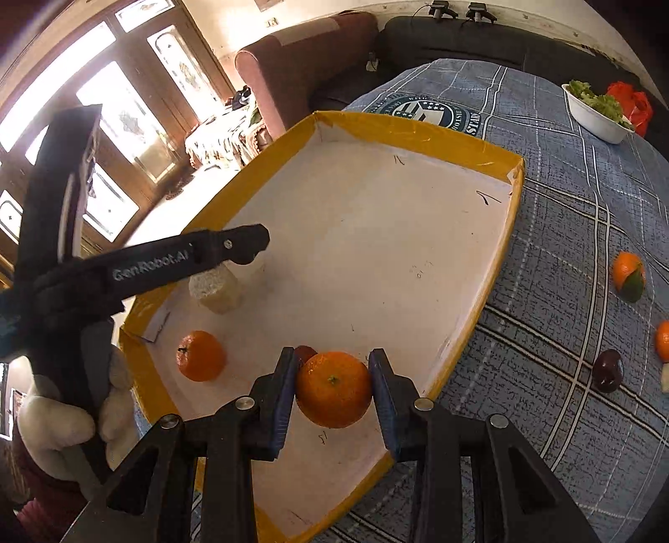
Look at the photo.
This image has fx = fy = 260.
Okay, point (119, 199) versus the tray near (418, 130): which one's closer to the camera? the tray near (418, 130)
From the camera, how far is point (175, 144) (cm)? 218.6 centimeters
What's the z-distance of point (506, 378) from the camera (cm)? 11.9 centimeters
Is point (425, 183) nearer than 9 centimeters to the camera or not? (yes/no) no
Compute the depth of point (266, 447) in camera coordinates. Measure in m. 0.064 meters
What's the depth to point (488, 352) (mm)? 130 millimeters
